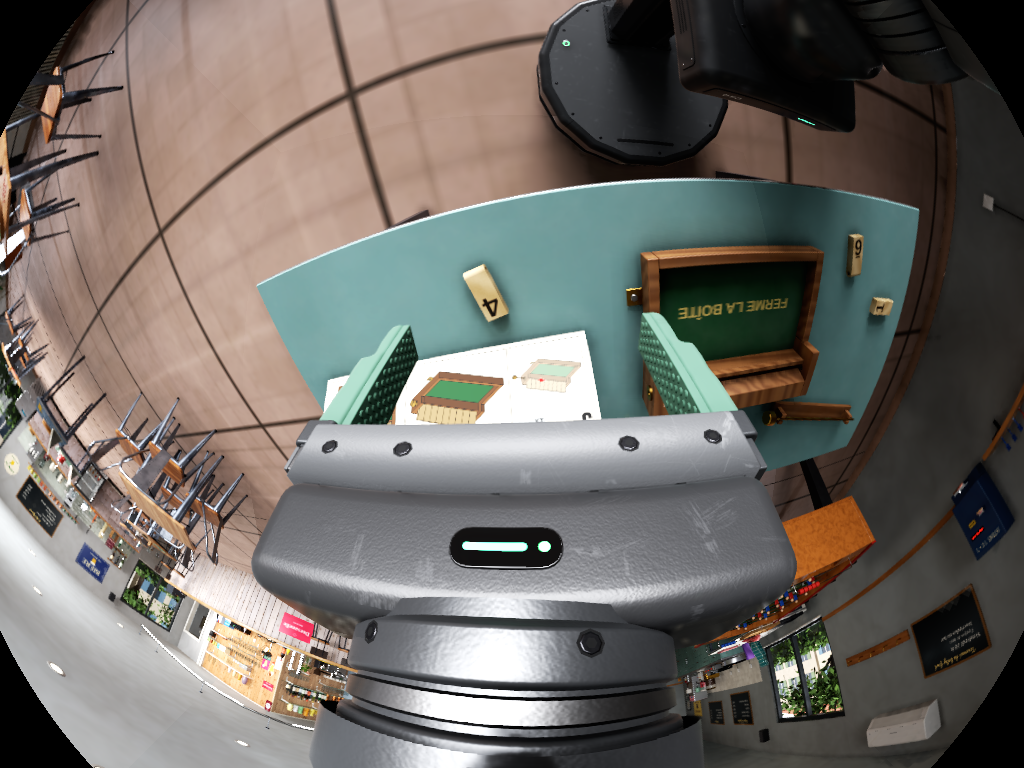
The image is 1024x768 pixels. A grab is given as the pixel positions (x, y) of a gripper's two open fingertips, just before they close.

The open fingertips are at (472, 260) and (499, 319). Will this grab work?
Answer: Yes

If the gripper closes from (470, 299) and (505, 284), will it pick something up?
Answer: Yes

